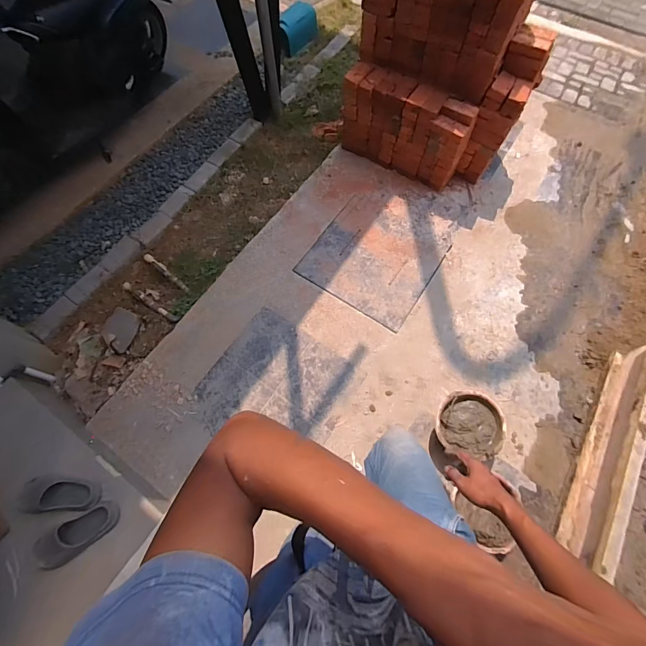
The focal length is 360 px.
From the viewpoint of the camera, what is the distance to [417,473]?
2.466ft

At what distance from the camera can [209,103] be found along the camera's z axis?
228.9cm

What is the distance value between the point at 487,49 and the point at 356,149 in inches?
31.76

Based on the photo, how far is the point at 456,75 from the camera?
62.41 inches

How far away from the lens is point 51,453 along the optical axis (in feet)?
4.44

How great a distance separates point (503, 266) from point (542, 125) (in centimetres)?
111.5

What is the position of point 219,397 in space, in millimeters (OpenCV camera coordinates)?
(-445, 312, 1582)

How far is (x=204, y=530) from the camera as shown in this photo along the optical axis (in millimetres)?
283

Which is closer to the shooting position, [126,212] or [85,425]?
[85,425]

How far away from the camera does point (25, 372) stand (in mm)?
1478

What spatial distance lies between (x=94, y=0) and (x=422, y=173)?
183.8 cm

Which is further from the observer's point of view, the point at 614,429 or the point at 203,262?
the point at 203,262

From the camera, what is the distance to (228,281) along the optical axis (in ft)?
5.93

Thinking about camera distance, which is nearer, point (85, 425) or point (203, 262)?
point (85, 425)

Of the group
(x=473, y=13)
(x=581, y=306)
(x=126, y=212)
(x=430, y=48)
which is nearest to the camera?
(x=473, y=13)

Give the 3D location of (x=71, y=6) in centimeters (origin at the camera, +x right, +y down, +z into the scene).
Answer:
(-115.0, -145.1, 155.1)

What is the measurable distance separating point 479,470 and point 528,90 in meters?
1.72

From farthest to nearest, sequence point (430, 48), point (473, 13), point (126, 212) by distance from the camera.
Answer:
point (126, 212) → point (430, 48) → point (473, 13)

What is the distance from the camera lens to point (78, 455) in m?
1.30

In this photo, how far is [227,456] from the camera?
321mm

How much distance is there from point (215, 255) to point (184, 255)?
0.16 meters

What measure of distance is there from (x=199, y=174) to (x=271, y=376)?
134.8cm

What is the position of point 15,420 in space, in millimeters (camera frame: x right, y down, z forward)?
(-1142, 358, 1380)
